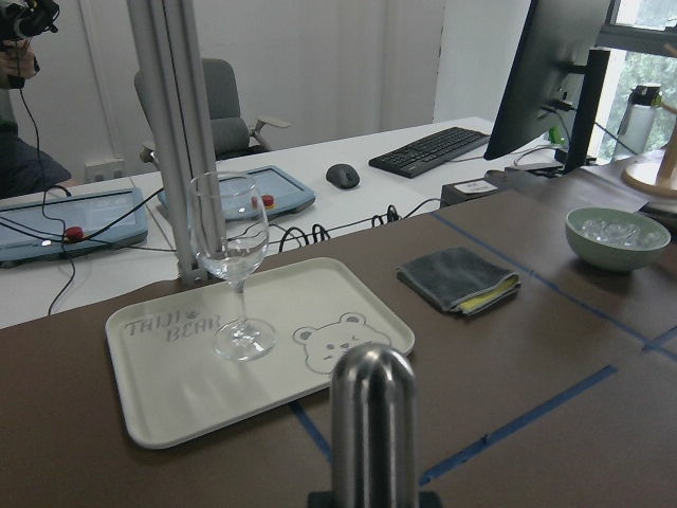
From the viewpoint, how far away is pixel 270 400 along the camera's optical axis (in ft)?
1.60

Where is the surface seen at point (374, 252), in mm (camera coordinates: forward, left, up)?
(739, -54, 7)

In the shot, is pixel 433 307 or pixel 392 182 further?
pixel 392 182

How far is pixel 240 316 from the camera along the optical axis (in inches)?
21.42

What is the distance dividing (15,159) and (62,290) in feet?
2.16

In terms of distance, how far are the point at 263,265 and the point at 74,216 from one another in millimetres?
539

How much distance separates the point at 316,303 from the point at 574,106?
0.94 metres

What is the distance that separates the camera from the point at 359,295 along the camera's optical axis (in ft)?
2.10

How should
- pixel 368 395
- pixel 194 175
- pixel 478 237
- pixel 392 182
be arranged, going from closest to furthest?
pixel 368 395
pixel 194 175
pixel 478 237
pixel 392 182

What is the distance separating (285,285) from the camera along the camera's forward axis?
0.66 m

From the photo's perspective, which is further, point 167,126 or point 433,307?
point 433,307

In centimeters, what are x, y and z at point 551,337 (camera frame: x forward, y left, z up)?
(57.9, -25.0, -9.4)

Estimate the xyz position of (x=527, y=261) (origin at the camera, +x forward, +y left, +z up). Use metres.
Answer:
(0.722, -0.276, -0.007)

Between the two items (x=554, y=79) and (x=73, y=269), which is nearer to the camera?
(x=73, y=269)

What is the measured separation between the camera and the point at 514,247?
761 mm

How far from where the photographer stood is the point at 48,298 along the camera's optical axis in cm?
81.3

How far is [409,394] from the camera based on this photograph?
112 mm

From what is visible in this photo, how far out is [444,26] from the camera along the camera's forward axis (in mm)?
2209

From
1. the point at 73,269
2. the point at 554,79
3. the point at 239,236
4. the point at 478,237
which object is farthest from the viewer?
the point at 554,79

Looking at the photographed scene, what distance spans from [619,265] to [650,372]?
187 mm

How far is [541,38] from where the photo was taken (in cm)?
89.7

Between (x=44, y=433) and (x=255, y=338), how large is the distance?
0.22m

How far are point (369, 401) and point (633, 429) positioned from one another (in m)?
0.47
